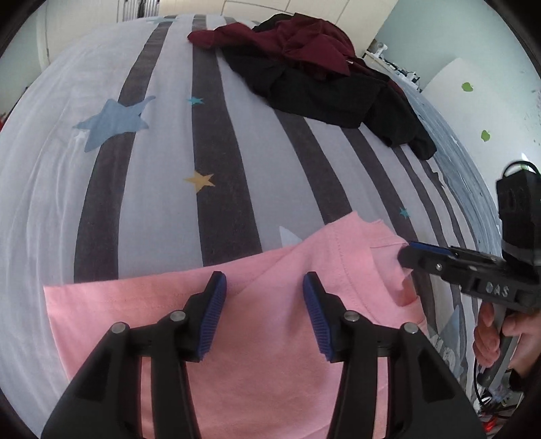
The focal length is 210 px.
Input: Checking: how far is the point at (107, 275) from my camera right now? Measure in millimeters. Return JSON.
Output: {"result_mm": 104}
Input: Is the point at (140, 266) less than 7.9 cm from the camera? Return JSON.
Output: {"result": false}
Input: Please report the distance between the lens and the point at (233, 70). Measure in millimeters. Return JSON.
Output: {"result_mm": 247}
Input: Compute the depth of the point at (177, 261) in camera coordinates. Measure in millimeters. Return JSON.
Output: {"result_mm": 125}
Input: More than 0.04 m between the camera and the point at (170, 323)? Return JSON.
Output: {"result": true}
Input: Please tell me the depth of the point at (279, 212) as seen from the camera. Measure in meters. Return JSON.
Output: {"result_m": 0.167}
